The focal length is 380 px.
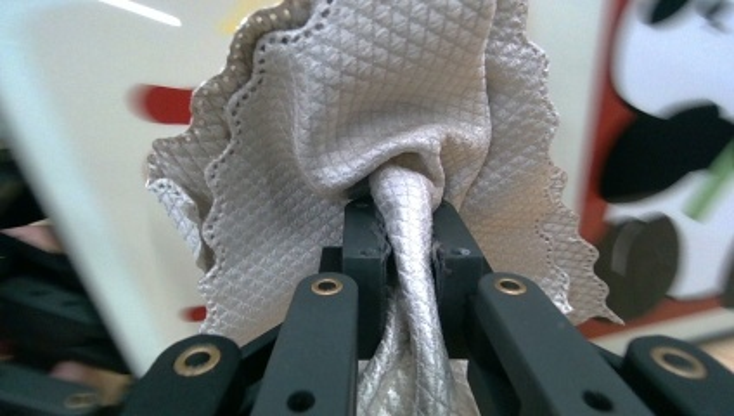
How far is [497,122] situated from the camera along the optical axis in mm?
96

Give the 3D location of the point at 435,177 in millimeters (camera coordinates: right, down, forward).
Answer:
(17, -7, 93)

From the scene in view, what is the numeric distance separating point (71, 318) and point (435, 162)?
138 millimetres

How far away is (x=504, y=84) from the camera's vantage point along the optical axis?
91 millimetres

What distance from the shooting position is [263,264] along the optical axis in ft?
0.328

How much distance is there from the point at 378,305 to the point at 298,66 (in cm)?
5.3

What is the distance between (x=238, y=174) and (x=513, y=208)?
0.075 m

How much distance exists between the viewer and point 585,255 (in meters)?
0.118

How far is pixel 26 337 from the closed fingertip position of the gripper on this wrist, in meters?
0.134

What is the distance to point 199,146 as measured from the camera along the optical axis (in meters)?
0.089

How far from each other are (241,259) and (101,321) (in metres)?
0.085

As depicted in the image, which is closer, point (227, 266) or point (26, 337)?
point (227, 266)

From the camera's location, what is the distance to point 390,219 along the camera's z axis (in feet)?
0.284

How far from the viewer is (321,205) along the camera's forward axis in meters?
0.099

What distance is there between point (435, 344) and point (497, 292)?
0.052 feet

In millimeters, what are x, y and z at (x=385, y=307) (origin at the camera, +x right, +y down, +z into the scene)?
(4, 21, 80)

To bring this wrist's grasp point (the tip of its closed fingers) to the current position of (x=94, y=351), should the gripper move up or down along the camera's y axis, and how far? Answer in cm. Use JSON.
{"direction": "down", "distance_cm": 4.6}

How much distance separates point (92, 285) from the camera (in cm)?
14.7

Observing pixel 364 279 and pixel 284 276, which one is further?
pixel 284 276

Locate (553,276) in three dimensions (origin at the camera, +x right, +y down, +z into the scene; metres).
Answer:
(0.060, 0.022, 0.119)

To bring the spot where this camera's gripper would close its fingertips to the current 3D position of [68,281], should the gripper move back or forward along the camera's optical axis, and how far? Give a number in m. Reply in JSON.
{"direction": "forward", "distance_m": 0.031}

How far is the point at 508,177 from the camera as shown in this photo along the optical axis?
101 millimetres

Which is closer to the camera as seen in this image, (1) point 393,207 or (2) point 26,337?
(1) point 393,207

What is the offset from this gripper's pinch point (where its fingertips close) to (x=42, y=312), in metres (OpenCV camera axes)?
(-0.120, 0.030, 0.016)
